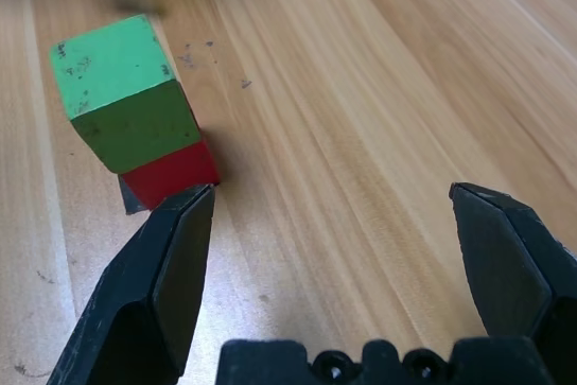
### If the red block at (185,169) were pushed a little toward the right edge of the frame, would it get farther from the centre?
No.

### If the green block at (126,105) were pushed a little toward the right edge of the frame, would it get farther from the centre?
No.

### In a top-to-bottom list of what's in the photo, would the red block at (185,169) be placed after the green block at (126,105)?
Yes.

